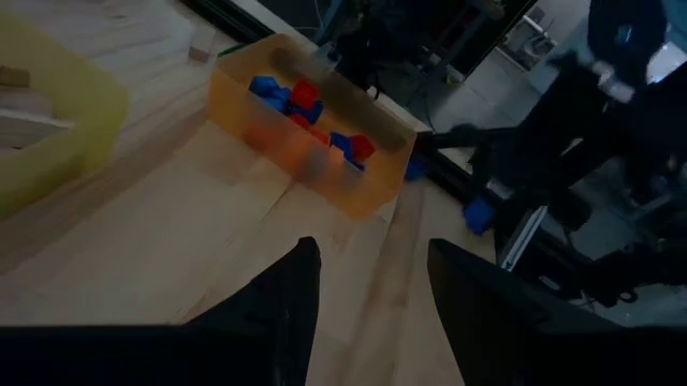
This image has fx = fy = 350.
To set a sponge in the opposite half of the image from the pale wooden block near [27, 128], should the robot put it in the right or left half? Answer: right
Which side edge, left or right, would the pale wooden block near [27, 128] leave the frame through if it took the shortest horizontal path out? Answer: left
